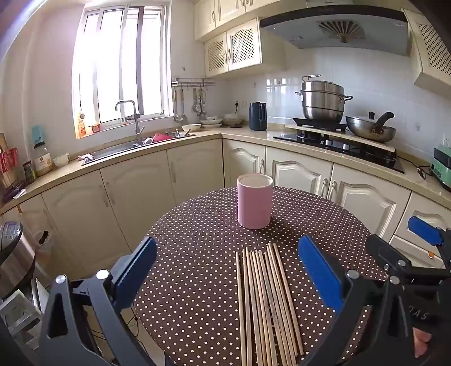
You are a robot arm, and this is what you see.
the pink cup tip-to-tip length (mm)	136
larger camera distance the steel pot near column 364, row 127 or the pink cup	steel pot
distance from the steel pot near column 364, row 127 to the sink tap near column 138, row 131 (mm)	1535
